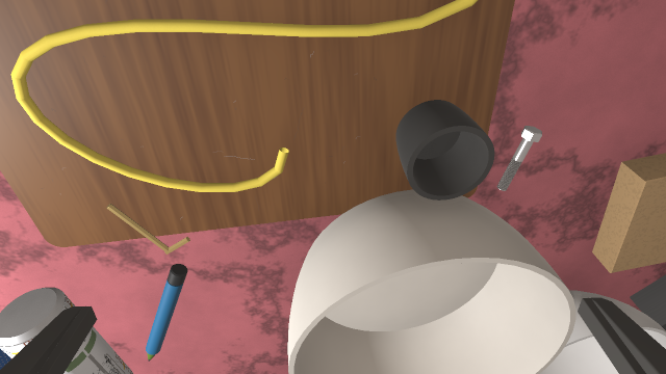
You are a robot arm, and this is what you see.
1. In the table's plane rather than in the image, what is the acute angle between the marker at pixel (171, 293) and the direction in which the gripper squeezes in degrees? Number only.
65
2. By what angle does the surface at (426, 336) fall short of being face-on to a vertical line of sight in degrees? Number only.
72
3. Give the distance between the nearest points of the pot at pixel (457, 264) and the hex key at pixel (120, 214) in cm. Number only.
9
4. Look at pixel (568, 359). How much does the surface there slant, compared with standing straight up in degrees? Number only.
35
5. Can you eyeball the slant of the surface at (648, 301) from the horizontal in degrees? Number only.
90
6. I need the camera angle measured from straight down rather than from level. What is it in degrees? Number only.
38
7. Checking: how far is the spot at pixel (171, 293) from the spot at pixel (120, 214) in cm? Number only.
8
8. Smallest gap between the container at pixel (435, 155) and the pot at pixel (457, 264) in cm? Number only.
1
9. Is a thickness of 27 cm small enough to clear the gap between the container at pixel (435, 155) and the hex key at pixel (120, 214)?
no
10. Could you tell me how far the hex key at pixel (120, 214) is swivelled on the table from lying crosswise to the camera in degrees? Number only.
58
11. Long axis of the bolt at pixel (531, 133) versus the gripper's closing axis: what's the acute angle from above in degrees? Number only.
77
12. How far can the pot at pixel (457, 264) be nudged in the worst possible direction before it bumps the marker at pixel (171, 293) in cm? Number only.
9
